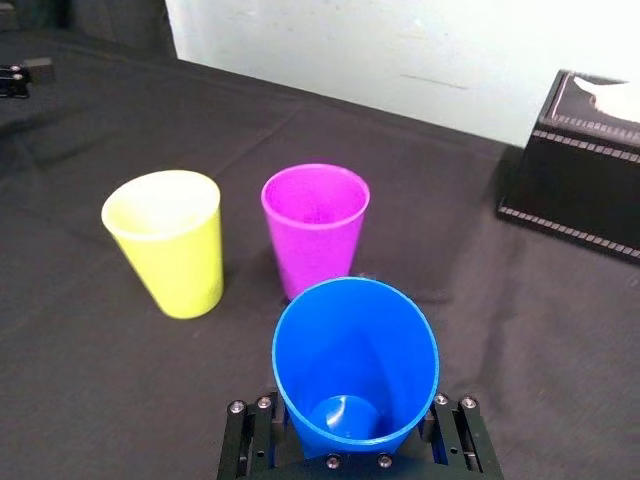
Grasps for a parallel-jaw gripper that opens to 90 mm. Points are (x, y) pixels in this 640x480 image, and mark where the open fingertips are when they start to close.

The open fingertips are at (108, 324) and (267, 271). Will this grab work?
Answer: No

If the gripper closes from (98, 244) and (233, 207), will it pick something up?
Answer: Yes

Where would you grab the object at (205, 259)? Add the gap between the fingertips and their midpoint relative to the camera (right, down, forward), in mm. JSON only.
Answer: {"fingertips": [[101, 260], [240, 221]], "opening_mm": 85, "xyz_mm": [-92, -4, 244]}

